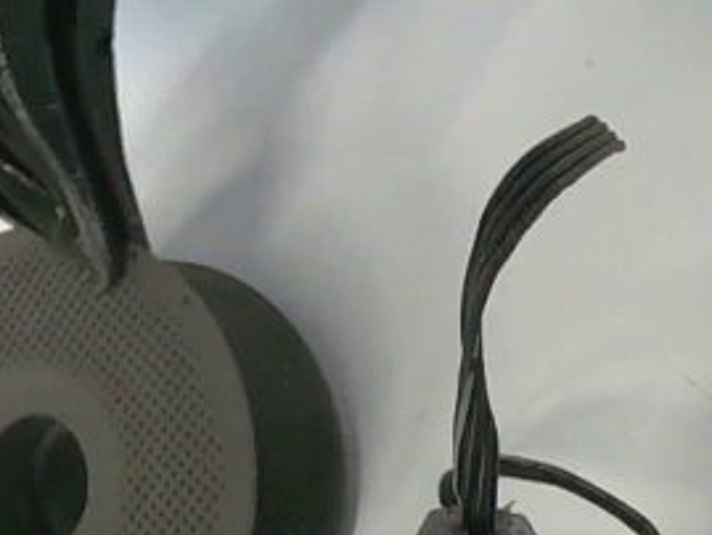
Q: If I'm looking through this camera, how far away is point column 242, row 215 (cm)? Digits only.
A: 49.4
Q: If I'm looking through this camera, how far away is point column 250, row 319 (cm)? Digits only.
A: 40.7
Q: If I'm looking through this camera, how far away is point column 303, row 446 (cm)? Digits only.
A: 38.0
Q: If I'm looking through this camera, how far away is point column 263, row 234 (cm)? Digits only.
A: 48.4
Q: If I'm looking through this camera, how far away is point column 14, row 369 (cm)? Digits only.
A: 43.6
